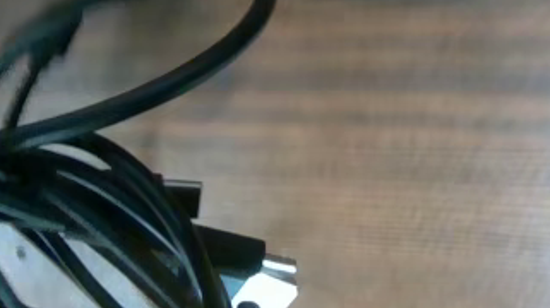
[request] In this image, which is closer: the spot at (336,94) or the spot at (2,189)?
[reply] The spot at (2,189), by the look of it.
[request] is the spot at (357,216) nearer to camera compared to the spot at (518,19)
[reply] No
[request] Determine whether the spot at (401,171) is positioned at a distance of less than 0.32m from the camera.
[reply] Yes
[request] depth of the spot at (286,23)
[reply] The spot at (286,23) sits about 0.143m away.
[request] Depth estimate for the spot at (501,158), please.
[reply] Roughly 0.142m.
